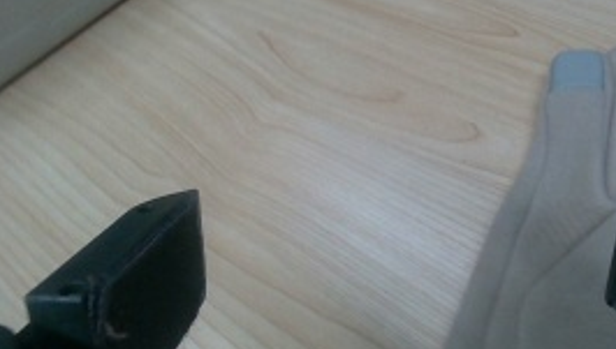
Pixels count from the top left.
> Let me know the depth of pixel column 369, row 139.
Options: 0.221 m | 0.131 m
0.221 m
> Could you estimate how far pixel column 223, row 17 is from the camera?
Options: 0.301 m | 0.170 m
0.301 m
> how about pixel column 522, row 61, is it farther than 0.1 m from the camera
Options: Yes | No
Yes
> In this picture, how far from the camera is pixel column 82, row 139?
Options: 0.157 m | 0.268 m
0.268 m
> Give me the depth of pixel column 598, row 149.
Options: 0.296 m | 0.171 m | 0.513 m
0.171 m
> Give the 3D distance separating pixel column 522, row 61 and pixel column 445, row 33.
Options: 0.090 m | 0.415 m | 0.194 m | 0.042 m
0.042 m
